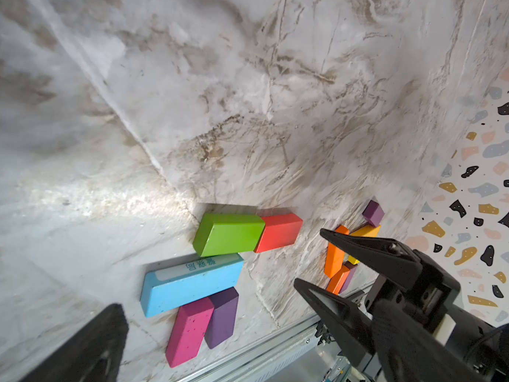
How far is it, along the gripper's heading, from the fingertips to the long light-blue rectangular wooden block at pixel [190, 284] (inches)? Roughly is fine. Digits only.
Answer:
3
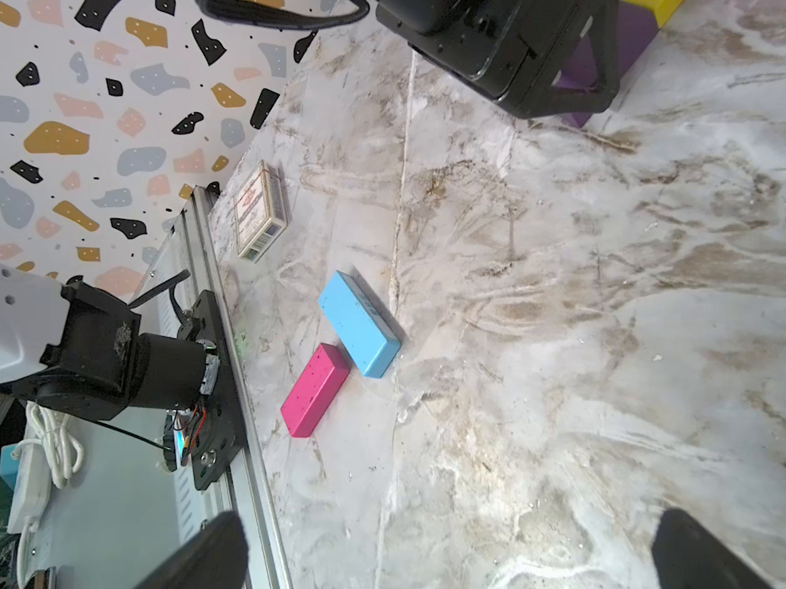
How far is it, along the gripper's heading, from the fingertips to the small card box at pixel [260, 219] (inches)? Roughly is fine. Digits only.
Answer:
13
